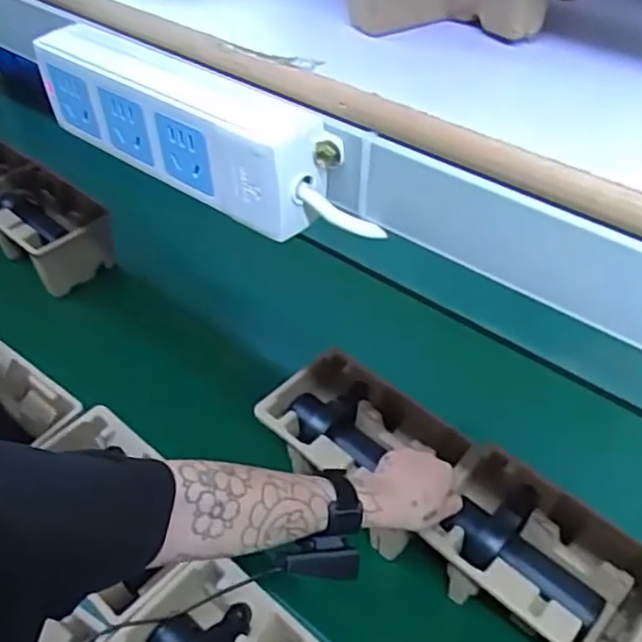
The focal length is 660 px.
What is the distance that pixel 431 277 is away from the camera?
1.040 metres

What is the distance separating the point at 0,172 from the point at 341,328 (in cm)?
67.7

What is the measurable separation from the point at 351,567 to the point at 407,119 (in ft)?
1.521

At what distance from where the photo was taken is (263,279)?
1.357 m

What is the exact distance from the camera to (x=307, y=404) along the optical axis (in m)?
0.818

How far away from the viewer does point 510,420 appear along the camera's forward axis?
109.0 centimetres

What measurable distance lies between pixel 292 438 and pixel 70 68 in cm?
50.8

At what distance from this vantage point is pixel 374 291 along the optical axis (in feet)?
3.780

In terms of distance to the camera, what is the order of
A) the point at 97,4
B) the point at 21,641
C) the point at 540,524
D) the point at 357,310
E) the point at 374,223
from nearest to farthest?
the point at 374,223, the point at 97,4, the point at 21,641, the point at 540,524, the point at 357,310

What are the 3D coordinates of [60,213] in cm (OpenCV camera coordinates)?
(-43.2, -17.8, 109.0)

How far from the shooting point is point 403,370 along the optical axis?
1.196m

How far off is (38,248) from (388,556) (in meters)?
0.706

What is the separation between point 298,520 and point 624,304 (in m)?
0.373

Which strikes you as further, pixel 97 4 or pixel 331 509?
pixel 331 509

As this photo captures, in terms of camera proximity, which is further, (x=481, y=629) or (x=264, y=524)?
(x=481, y=629)

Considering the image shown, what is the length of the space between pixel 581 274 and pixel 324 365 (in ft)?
1.978

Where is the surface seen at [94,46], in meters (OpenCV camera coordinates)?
(-0.111, -0.135, 0.323)

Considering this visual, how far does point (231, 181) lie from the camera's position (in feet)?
0.938

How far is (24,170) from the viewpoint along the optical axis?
1125 millimetres

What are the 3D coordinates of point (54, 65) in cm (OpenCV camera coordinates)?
(-13.3, -12.8, 32.9)

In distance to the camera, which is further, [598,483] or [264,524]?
[598,483]

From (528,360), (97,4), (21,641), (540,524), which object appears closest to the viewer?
(97,4)

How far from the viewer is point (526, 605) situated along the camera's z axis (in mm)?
617
